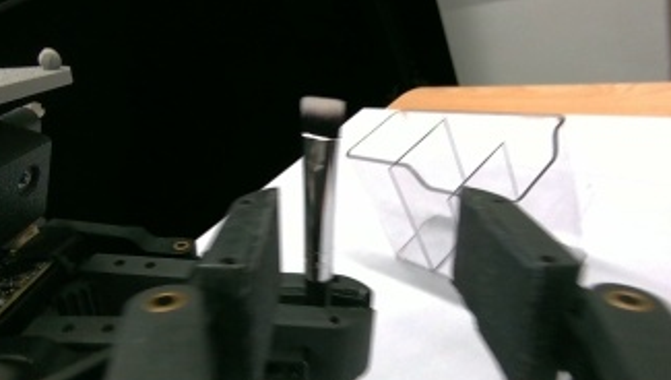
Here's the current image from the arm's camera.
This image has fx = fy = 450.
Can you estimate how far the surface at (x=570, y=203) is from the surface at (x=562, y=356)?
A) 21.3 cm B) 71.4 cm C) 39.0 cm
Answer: A) 21.3 cm
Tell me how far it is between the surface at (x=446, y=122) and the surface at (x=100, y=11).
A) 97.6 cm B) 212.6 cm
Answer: A) 97.6 cm
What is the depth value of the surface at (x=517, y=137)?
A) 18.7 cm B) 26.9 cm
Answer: B) 26.9 cm
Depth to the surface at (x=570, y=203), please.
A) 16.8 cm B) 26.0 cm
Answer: B) 26.0 cm
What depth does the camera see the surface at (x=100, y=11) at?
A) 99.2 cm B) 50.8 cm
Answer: A) 99.2 cm
